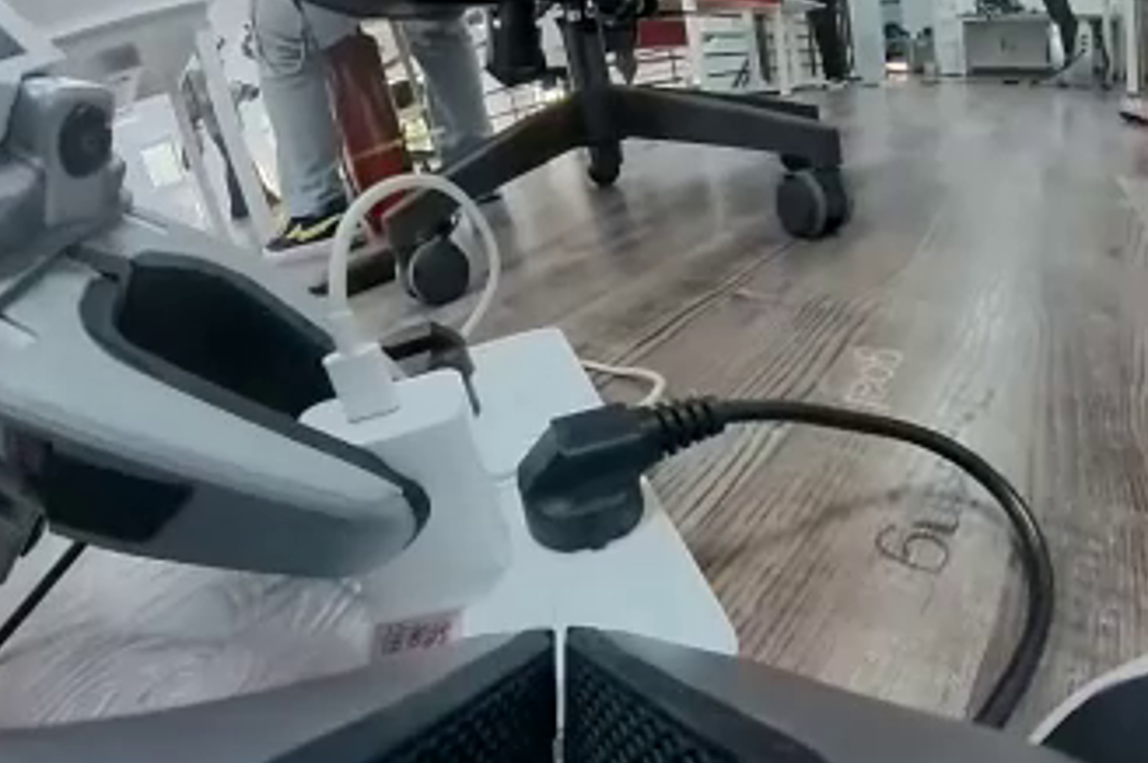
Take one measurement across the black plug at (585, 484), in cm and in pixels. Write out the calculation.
Actual size ~ 4.9 cm
Opposite edges: (537, 541), (651, 408)
Size in pixels = sqrt((651 - 537)**2 + (541 - 408)**2) = 175 px
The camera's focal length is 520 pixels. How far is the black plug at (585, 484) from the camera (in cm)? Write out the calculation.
Distance = focal length * actual size / size in pixels = 520 * 4.9 / 175 = 14.6 cm
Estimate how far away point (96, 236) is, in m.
0.107
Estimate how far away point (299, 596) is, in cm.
18.2
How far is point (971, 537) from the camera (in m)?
0.143
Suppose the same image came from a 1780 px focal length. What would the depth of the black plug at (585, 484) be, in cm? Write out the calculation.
Distance = focal length * actual size / size in pixels = 1780 * 4.9 / 175 = 49.8 cm
